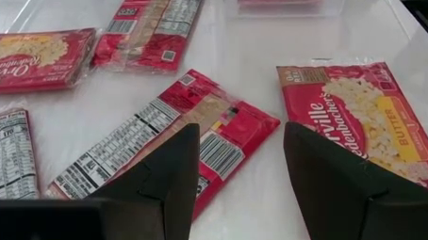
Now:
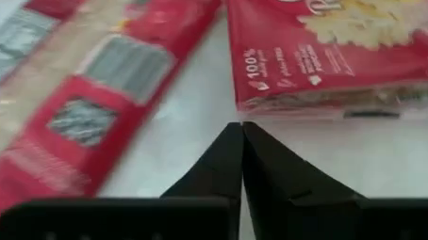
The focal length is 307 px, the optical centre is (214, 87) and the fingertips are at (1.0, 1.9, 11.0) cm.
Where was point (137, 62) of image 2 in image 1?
[223, 154]
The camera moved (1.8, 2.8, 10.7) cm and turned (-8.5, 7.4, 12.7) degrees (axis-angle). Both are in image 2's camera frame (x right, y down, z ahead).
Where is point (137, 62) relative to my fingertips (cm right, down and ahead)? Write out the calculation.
Match in image 1: (223, 154)
Lens distortion: small
Corrected for the turn = (223, 154) rotated by (8.5, -7.4, -12.7) degrees = (193, 109)
Parallax in x = 193 - 137 = 56 px
Pixels from centre = 193 - 214 = -21 px
Depth = (focal length * move right - pixels from centre * move ahead) / parallax = (307 * 1.8 - (-21) * 10.7) / 56 = (552.6 - (-224.7)) / 56 = 777.3 / 56 = 13.9 cm
Right of the camera = (x - centre x) * depth / focal length = (137 - 214) * 13.9 / 307 = -3.5 cm
Down from the camera = (y - centre y) * depth / focal length = (62 - 87) * 13.9 / 307 = -1.1 cm
From the fingertips = (right, down, depth) - fingertips = (-3.5, -1.1, 13.9) - (1.0, 1.9, 11.0) = (-4.5, -3.0, 2.9) cm
Between the fingers? no
